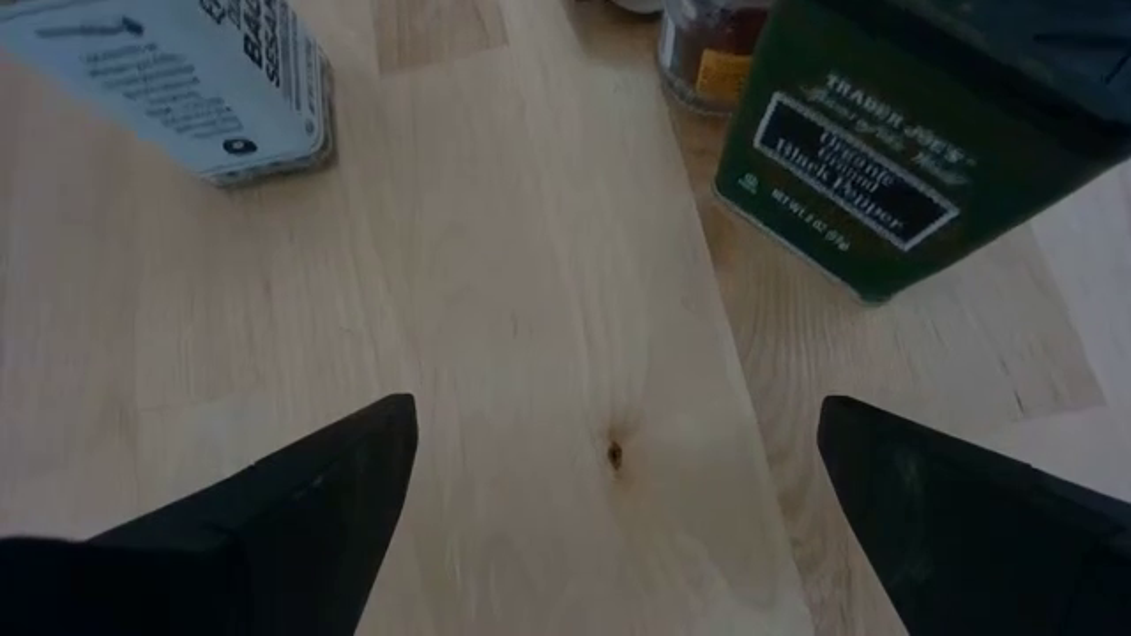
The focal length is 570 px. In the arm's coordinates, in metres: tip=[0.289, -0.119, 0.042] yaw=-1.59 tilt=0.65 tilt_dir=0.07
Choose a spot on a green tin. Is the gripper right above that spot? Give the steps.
Green tin: at (884, 143)
Where the gripper would land: (620, 444)
Gap right in the picture ~ 0.051 m
Gap up in the picture ~ 0.049 m
Picture right, in the arm's axes = (cos(yaw), sin(yaw)) = (cos(-1.59), sin(-1.59)) = (-0.019, -1.000)
Picture up, in the arm's axes = (-sin(yaw), cos(yaw)) = (1.000, -0.019)
Move = gap right * picture right + gap up * picture up = 0.051 * (-0.019, -1.000) + 0.049 * (1.000, -0.019) = (0.048, -0.052) m
Goal = tip + move = (0.289, -0.119) + (0.048, -0.052) = (0.337, -0.171) m
Length of the move = sqrt(0.048**2 + (-0.052)**2) = 0.071 m
Lined up (within 0.02 m)? 0.071 >= 0.02, so no
